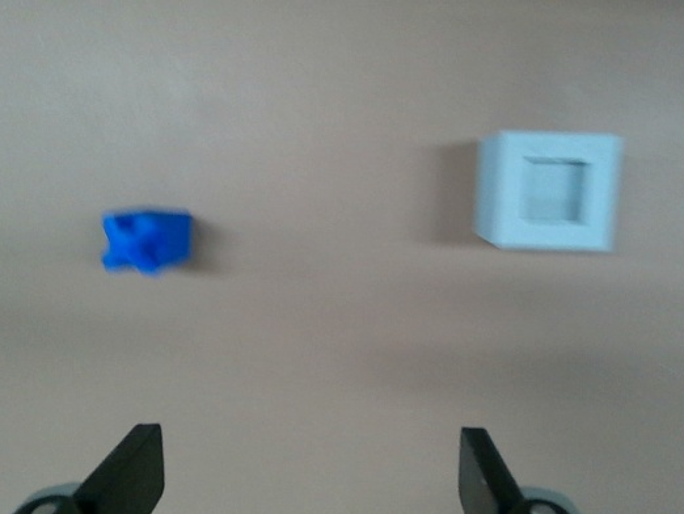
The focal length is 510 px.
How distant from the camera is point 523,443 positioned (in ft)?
1.656

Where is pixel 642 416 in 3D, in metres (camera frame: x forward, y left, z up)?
(0.495, -0.300, -0.159)

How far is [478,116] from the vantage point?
45.6 cm

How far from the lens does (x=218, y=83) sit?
0.460 metres

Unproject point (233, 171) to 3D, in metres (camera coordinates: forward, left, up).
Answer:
(0.472, 0.101, 0.080)

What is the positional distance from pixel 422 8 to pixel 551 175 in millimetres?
188

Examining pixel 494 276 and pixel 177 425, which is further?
pixel 177 425

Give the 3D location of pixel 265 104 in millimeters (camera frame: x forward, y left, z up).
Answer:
(461, 70, 140)

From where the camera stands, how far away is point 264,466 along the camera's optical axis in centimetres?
51.8

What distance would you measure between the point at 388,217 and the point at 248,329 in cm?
17.5

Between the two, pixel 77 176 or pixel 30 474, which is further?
pixel 30 474

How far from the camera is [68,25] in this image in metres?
0.456

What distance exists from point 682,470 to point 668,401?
76mm

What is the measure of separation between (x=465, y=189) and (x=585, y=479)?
32.2cm

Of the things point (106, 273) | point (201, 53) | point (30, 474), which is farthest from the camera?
point (30, 474)

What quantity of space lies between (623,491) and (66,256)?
1.984 feet

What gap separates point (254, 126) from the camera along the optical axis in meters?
0.465

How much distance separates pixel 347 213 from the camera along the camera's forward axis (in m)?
0.474

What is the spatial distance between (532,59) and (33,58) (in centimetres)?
45.4

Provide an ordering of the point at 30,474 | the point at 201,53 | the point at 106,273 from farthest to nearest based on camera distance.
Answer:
the point at 30,474
the point at 106,273
the point at 201,53

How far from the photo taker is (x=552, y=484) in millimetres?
510

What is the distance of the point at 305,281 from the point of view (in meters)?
0.486

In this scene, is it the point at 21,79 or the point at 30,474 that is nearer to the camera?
the point at 21,79
